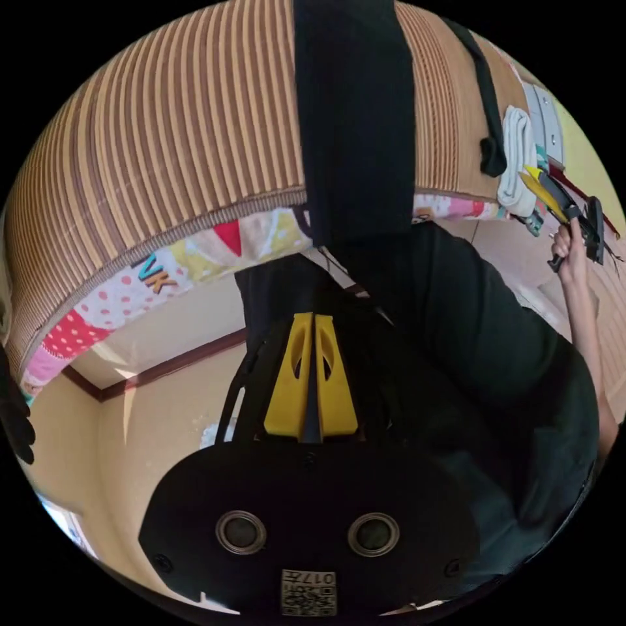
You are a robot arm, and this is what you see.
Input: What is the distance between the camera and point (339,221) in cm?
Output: The depth is 19.6 centimetres.
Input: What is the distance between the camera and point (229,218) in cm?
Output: The depth is 16.0 centimetres.
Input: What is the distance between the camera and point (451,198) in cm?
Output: The depth is 25.1 centimetres.
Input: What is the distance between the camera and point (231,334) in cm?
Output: The depth is 136.5 centimetres.
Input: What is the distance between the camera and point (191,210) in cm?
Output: The depth is 13.4 centimetres.
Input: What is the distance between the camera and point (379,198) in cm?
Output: The depth is 19.2 centimetres.
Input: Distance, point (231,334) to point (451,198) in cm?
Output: Roughly 150.3 centimetres.
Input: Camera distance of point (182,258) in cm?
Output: Point (182,258) sits about 16.6 centimetres away.
